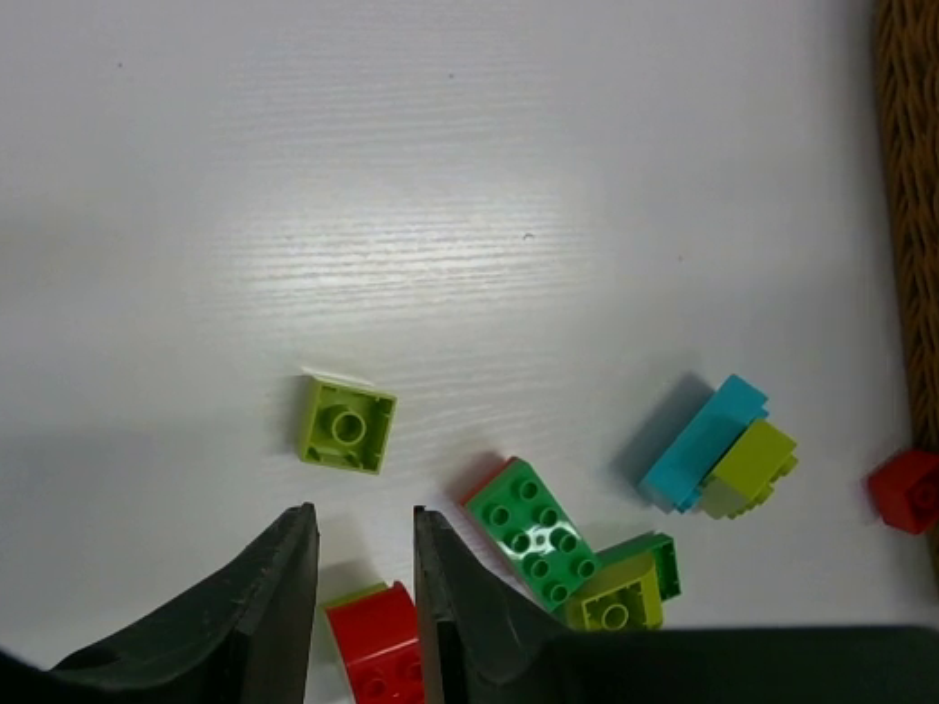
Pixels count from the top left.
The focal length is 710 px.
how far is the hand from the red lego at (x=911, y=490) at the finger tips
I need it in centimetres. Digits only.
35.6

